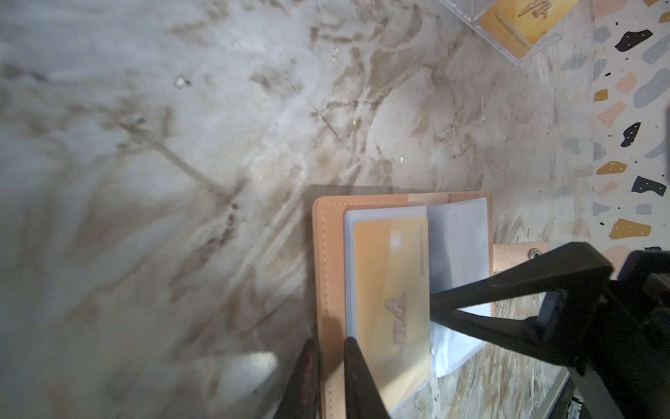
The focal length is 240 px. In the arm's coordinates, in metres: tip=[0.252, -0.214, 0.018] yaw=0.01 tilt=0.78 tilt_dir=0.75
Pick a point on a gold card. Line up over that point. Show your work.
Gold card: at (389, 290)
Spot straight below the gripper: (331, 351)
Gap right in the picture ≈ 0.030 m
Gap up in the picture ≈ 0.020 m
Picture right, in the arm's axes = (cos(yaw), sin(yaw)) = (cos(0.01), sin(0.01)) = (1.000, 0.010)
Picture up, in the arm's axes = (-sin(yaw), cos(yaw)) = (-0.010, 1.000)
Move = gap right × picture right + gap up × picture up = 0.030 × (1.000, 0.010) + 0.020 × (-0.010, 1.000) = (0.030, 0.020) m
Target = tip + move = (0.252, -0.214) + (0.030, 0.020) = (0.282, -0.194) m
Distance to move = √(0.030² + 0.020²) = 0.036 m
Lined up already (within 0.02 m)? 0.036 ≥ 0.02, so no
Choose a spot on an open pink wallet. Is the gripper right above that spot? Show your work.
Open pink wallet: at (328, 276)
Spot straight below the gripper: (331, 351)
Gap right in the picture ≈ -0.002 m
Gap up in the picture ≈ 0.029 m
Picture right, in the arm's axes = (cos(yaw), sin(yaw)) = (cos(0.01), sin(0.01)) = (1.000, 0.010)
Picture up, in the arm's axes = (-sin(yaw), cos(yaw)) = (-0.010, 1.000)
Move = gap right × picture right + gap up × picture up = -0.002 × (1.000, 0.010) + 0.029 × (-0.010, 1.000) = (-0.002, 0.029) m
Target = tip + move = (0.252, -0.214) + (-0.002, 0.029) = (0.250, -0.185) m
Distance to move = √((-0.002)² + 0.029²) = 0.029 m
Lined up (within 0.02 m)? 0.029 ≥ 0.02, so no
